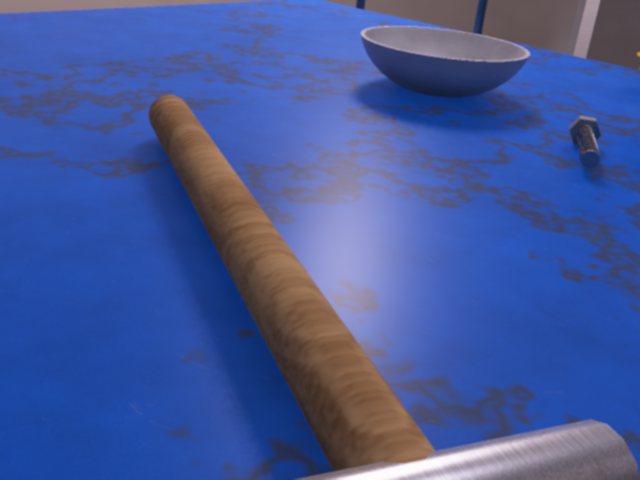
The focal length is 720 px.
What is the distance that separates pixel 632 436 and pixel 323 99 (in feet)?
1.266

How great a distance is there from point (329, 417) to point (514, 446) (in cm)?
4.7

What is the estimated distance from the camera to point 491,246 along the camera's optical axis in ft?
1.126

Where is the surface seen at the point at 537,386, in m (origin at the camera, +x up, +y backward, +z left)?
(-0.049, -0.245, -0.073)

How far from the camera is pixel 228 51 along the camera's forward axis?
2.249 ft

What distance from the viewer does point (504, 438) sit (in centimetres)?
18.2

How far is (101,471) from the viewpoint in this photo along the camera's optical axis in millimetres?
192

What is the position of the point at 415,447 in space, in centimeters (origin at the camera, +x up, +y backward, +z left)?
(-5.0, -17.4, -2.3)

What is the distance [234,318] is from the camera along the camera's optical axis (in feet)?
0.870

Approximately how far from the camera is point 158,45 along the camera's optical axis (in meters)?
0.680

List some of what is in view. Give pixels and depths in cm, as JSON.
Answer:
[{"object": "bowl", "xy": [438, 69], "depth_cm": 55.8}]

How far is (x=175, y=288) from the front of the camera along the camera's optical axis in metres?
0.281

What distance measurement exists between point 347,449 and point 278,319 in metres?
0.059

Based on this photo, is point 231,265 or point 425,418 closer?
point 425,418

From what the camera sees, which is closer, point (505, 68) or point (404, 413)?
point (404, 413)

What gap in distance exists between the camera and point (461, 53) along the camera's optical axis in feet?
2.199

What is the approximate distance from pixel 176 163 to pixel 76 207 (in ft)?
0.175
